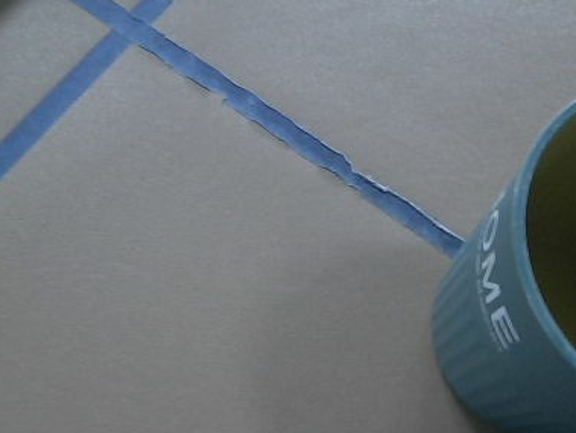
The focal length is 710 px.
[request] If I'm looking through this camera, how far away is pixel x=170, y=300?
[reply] 0.240 meters
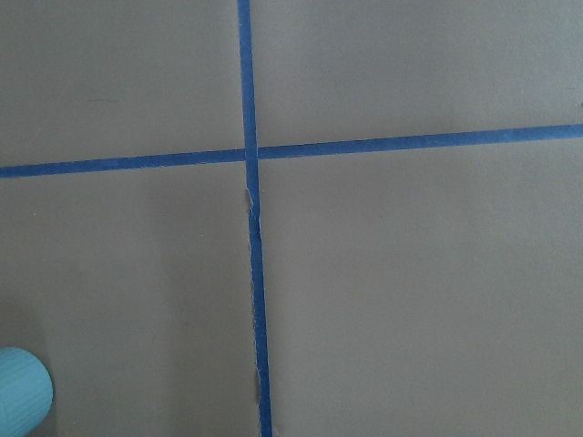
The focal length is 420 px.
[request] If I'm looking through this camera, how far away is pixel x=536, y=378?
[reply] 0.328 meters
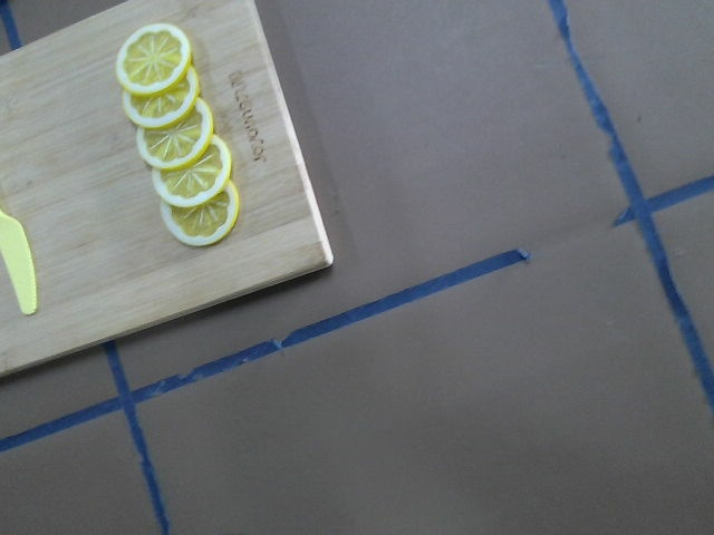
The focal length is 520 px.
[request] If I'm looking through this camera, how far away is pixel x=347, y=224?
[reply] 0.378 meters
